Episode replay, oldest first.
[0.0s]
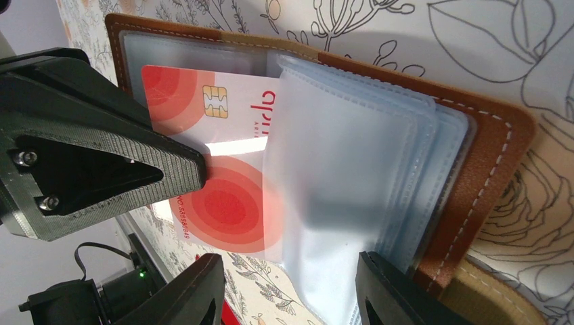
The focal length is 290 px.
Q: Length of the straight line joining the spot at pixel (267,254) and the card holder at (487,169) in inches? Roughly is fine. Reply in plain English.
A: The distance separating the spot at pixel (267,254) and the card holder at (487,169) is roughly 4 inches.
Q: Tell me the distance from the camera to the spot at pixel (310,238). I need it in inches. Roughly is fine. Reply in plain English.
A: The estimated depth of the spot at pixel (310,238) from the camera is 4 inches.
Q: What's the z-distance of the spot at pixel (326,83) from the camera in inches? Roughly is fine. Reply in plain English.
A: Seen from the camera, the spot at pixel (326,83) lies at a depth of 3 inches.
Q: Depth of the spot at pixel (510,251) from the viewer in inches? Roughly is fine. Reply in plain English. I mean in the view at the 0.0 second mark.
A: From where the picture was taken, the spot at pixel (510,251) is about 3 inches away.
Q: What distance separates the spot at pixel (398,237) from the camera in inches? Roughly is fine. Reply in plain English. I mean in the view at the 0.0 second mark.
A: The camera depth at the spot at pixel (398,237) is 3 inches.
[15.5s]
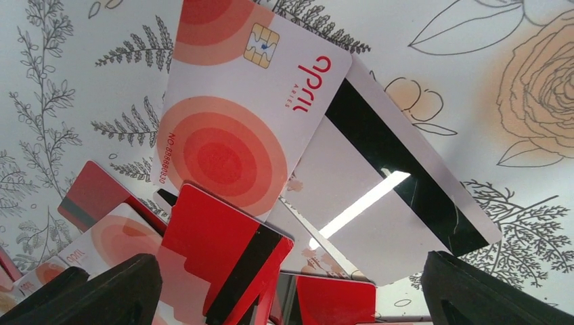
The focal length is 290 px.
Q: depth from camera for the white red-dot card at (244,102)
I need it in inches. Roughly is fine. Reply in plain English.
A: Looking through the camera, the white red-dot card at (244,102) is about 4 inches away.
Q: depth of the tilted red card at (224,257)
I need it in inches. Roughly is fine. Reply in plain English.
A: In camera coordinates, the tilted red card at (224,257) has a depth of 5 inches.
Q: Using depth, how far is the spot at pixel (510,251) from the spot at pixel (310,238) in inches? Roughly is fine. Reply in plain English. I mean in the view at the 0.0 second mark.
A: distance from the spot at pixel (510,251) to the spot at pixel (310,238) is roughly 2 inches
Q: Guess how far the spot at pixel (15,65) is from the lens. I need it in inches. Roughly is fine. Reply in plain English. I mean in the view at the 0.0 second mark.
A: The camera sees the spot at pixel (15,65) at a depth of 5 inches.
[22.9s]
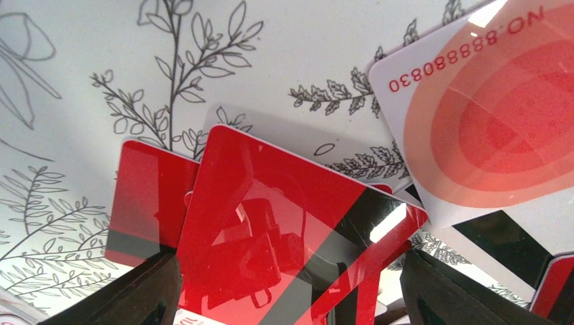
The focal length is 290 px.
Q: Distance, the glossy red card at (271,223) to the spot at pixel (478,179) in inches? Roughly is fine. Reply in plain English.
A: From the glossy red card at (271,223) to the spot at pixel (478,179) it is 2 inches.
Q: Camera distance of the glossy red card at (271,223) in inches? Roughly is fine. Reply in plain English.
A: The glossy red card at (271,223) sits 3 inches from the camera.
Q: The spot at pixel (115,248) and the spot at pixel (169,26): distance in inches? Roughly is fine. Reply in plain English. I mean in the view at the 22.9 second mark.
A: The estimated distance from the spot at pixel (169,26) to the spot at pixel (115,248) is 3 inches.
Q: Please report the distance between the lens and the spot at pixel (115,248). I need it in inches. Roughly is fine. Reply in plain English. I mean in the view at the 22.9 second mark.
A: From where the picture was taken, the spot at pixel (115,248) is about 4 inches away.
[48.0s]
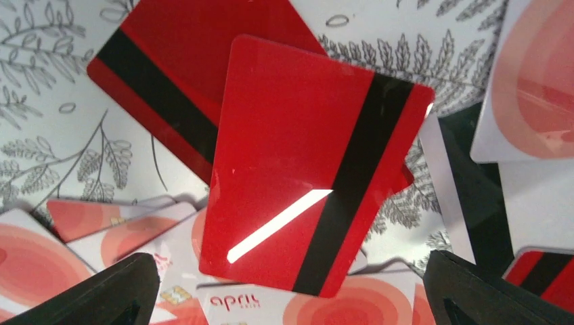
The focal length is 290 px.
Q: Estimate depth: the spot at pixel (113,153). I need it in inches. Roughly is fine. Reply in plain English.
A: From the lens, the spot at pixel (113,153) is about 4 inches away.
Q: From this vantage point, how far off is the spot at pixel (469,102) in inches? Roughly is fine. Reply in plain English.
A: The range from the camera to the spot at pixel (469,102) is 3 inches.
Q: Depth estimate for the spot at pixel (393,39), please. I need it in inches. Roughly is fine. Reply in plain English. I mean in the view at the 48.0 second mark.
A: The estimated depth of the spot at pixel (393,39) from the camera is 3 inches.
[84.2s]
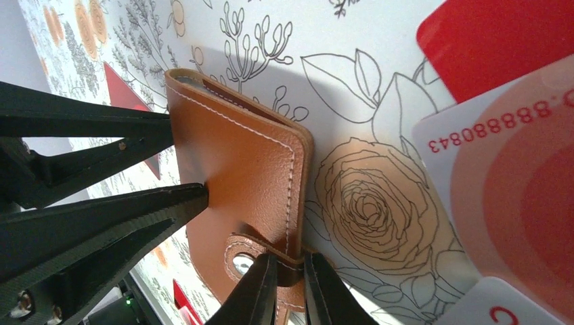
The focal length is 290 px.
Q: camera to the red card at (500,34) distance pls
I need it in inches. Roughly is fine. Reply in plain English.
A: The range from the camera to the red card at (500,34) is 2 inches.
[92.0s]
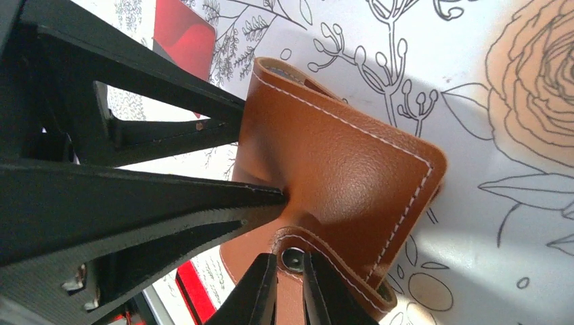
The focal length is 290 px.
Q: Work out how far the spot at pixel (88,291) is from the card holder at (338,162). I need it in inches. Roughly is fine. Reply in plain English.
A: distance from the spot at pixel (88,291) to the card holder at (338,162) is roughly 3 inches
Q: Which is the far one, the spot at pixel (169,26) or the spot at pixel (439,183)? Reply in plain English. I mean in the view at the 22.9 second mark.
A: Between the spot at pixel (169,26) and the spot at pixel (439,183), the more distant from the lens is the spot at pixel (439,183).
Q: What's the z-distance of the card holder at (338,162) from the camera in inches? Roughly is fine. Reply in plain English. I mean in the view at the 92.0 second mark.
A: The card holder at (338,162) appears at a camera distance of 3 inches.
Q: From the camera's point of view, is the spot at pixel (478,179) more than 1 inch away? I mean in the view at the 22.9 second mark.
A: Yes
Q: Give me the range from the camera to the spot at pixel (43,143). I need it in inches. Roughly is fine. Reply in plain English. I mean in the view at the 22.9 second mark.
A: The z-distance from the camera to the spot at pixel (43,143) is 3 inches.
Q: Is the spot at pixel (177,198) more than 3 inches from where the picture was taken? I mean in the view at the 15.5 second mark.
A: Yes
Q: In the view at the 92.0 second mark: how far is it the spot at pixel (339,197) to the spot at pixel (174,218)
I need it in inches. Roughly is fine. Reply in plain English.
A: The direct distance between the spot at pixel (339,197) and the spot at pixel (174,218) works out to 2 inches.
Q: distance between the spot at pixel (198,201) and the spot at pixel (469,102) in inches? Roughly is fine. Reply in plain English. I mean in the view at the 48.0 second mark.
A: The actual distance between the spot at pixel (198,201) and the spot at pixel (469,102) is close to 3 inches.
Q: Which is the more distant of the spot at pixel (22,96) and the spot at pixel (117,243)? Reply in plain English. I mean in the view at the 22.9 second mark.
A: Of the two, the spot at pixel (22,96) and the spot at pixel (117,243), the farther is the spot at pixel (117,243).
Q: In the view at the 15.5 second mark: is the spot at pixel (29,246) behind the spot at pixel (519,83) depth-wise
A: Yes
